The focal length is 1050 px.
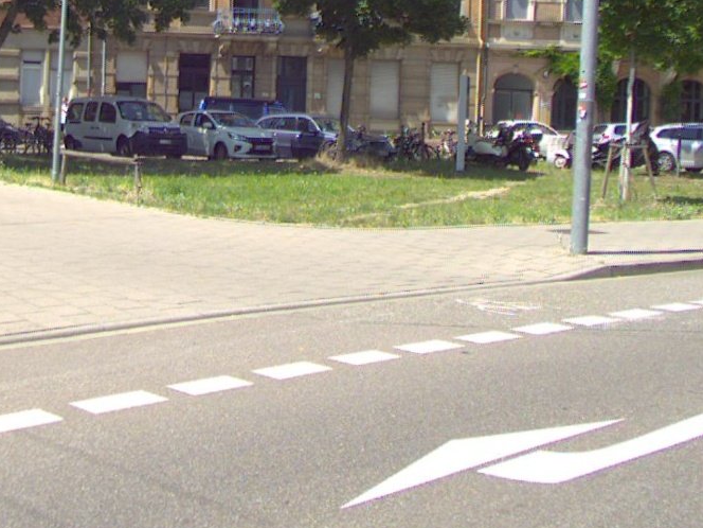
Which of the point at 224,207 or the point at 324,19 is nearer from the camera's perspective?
the point at 224,207

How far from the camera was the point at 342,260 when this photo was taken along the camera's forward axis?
38.2ft

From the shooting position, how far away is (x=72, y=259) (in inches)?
399

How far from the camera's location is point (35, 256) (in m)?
10.1

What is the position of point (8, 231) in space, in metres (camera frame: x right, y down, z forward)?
(-3.92, -0.31, 11.73)

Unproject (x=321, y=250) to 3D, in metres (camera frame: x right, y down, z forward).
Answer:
(-0.35, -0.14, 12.08)

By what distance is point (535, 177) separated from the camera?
26.2m

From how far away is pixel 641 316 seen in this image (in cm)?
951

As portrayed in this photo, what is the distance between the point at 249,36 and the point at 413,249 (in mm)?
29590

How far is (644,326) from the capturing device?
9159mm

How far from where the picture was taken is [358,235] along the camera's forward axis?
13.4m

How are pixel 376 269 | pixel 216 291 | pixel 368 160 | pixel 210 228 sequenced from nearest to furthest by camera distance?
1. pixel 216 291
2. pixel 376 269
3. pixel 210 228
4. pixel 368 160

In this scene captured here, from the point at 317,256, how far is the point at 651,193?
13.2 metres

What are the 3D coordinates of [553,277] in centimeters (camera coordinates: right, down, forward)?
(208, 10, 1207)

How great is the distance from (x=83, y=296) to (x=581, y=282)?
5.57 meters

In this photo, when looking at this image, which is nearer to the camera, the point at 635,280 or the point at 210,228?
the point at 635,280

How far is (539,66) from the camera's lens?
4482 cm

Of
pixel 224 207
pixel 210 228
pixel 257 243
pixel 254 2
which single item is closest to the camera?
pixel 257 243

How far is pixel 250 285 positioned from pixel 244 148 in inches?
730

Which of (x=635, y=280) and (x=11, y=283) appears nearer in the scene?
(x=11, y=283)

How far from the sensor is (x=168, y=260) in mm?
10597

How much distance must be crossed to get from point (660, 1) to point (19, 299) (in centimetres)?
1572

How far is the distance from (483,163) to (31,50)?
1886cm
